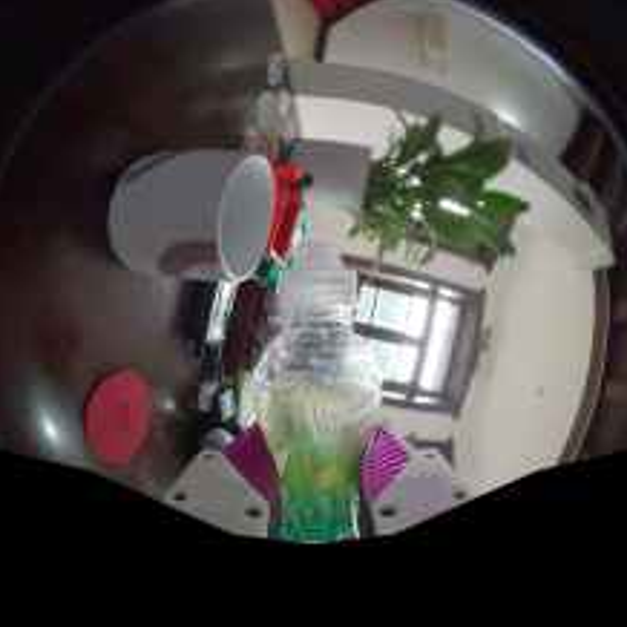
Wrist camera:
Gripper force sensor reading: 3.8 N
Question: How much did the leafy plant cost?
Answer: I can't tell the plant's price from a photo.

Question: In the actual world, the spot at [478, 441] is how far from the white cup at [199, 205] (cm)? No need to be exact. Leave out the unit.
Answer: 374

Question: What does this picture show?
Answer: A gripper with purple pads holds a clear plastic bottle with a green and yellow lower part, near a dark tabletop with a cup and a red disc, with a plant and a window in the background.

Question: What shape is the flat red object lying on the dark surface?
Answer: It is round, like a disc.

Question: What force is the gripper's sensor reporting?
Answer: The gripper force sensor reports 3.8 N.

